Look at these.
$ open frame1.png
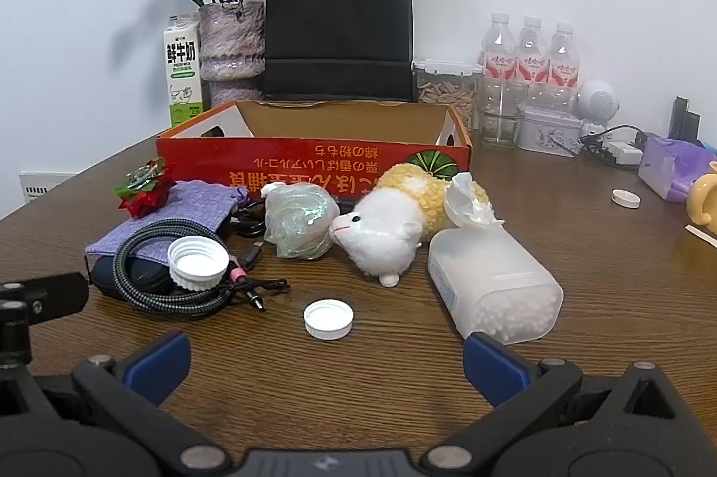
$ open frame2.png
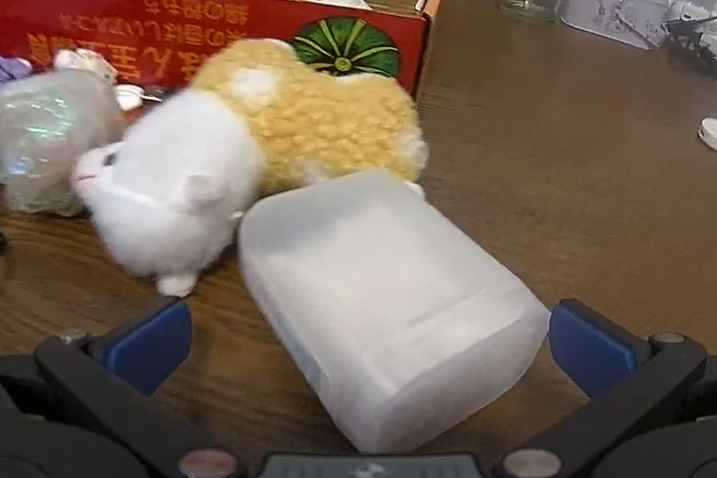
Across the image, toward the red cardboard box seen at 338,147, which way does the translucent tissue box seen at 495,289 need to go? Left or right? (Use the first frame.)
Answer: left
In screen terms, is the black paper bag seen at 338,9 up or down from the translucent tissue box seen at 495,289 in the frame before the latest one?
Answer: up
